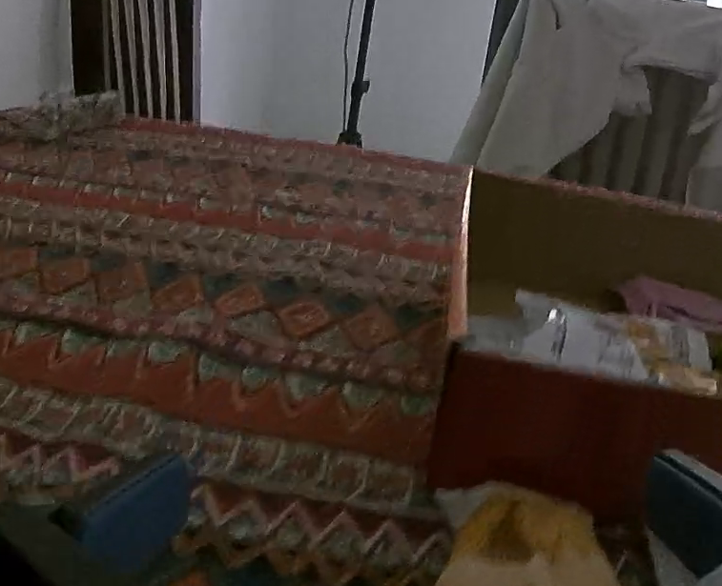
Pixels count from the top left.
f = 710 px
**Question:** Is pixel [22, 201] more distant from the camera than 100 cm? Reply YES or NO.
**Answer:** NO.

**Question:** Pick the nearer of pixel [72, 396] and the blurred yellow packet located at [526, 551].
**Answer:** blurred yellow packet located at [526, 551]

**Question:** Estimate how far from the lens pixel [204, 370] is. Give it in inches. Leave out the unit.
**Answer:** 13.0

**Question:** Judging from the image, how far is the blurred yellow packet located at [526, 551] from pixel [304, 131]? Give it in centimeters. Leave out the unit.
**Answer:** 182.1

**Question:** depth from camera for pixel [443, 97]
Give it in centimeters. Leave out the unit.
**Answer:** 187.6

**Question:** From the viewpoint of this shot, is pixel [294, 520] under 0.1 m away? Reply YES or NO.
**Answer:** NO.

